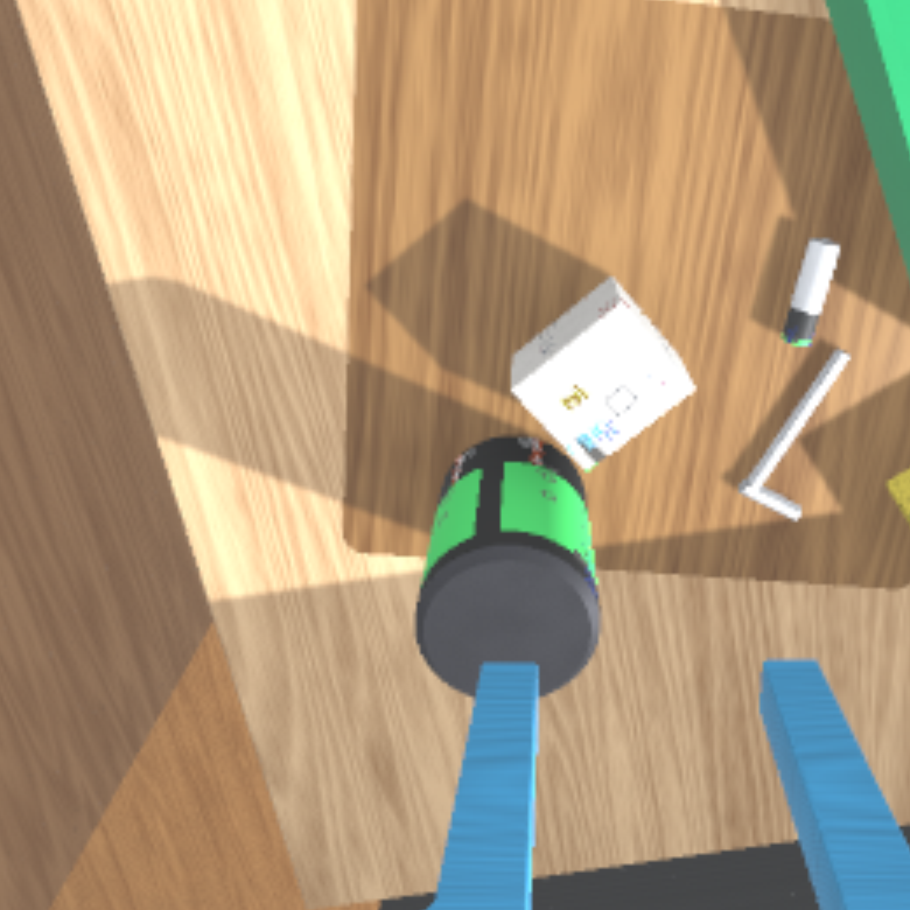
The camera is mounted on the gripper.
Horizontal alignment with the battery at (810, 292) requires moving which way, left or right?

right

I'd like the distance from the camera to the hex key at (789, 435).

428 mm

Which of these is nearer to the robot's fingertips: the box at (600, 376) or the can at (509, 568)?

the can

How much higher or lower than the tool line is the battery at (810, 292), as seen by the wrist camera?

up by 4 mm

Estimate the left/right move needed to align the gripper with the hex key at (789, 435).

right by 98 mm

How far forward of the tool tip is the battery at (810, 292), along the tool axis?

260 mm

